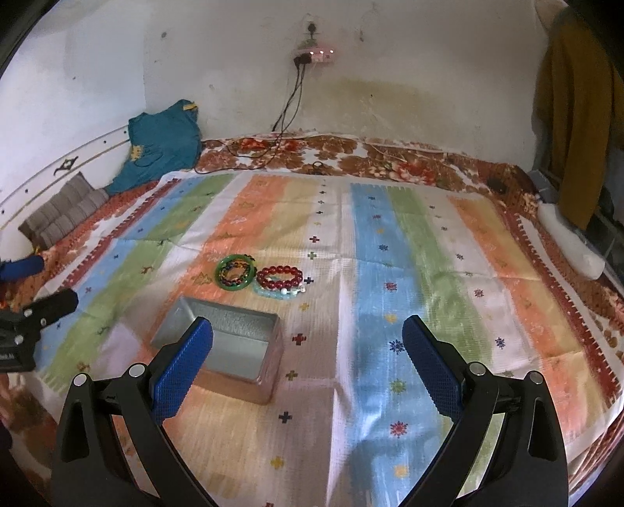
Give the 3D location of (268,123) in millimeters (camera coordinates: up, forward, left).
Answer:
(610, 979, 197)

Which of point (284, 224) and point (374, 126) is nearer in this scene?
point (284, 224)

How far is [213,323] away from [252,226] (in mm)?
279

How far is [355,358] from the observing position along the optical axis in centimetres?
28.6

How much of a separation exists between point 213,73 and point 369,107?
760 millimetres

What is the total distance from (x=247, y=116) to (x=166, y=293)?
0.943 meters

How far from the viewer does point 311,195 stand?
652 mm

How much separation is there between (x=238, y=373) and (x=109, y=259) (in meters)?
0.440

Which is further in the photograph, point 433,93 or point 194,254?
point 433,93

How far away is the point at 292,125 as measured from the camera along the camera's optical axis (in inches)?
38.35

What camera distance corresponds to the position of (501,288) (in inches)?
14.95

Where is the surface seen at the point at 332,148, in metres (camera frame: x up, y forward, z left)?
(0.436, 0.912, -0.084)

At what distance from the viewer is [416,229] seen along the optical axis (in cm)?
53.8

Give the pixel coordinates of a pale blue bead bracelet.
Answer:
[278, 293]

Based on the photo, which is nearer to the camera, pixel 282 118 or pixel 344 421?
pixel 344 421

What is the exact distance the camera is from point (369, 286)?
387 mm

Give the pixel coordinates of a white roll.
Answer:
[569,242]

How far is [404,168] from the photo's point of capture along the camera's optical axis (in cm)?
81.9

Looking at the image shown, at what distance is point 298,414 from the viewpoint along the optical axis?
0.222m

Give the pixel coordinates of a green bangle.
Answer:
(236,271)
